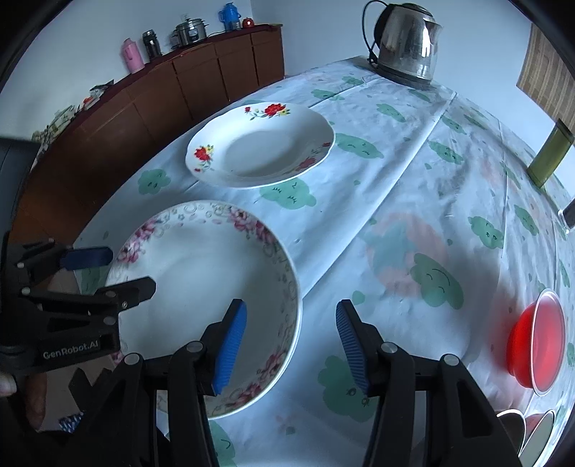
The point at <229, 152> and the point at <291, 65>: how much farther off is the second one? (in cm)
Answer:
152.9 centimeters
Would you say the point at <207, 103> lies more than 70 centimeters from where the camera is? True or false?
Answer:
true
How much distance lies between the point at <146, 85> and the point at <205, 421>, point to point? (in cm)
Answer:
185.6 centimeters
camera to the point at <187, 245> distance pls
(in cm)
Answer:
19.0 centimeters
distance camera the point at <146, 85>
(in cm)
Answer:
100.9 centimeters
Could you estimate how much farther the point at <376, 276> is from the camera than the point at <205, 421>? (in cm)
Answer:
13.4 centimeters
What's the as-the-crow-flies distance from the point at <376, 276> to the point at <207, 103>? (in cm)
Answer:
205.0 centimeters
